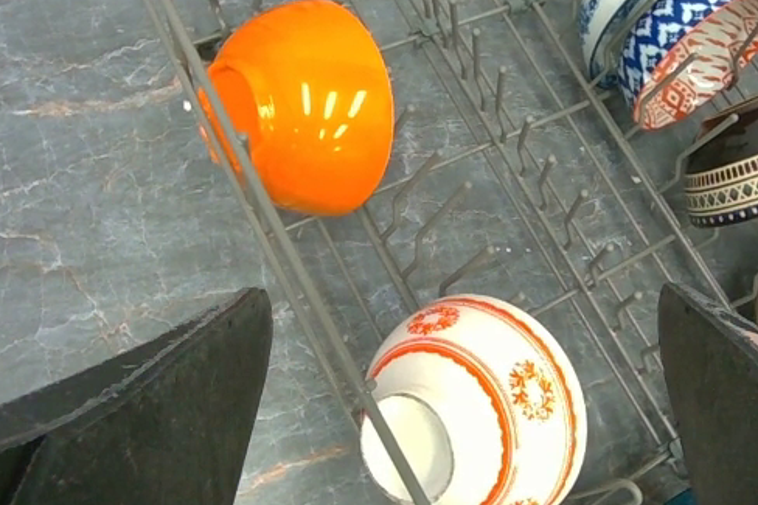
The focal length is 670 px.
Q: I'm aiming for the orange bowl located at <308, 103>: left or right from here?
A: Left.
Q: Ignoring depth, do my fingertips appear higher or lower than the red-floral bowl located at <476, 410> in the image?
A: Higher.
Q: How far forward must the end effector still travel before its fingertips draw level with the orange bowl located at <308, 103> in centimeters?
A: 16 cm.
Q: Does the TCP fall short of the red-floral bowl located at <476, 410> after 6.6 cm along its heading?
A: Nope.
